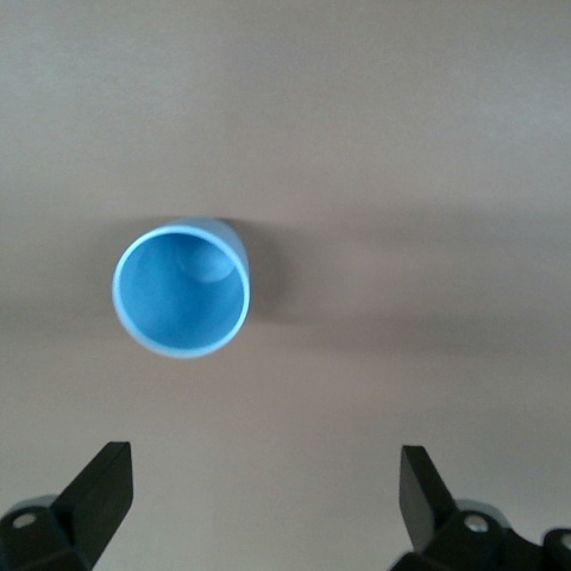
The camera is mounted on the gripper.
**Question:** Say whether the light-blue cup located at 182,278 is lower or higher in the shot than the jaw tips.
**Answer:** The light-blue cup located at 182,278 is higher in the shot.

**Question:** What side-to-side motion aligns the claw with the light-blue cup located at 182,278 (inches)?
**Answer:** Best guess: 3in to the left.

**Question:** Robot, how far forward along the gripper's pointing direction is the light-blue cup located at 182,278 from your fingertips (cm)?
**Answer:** Estimated 21cm.

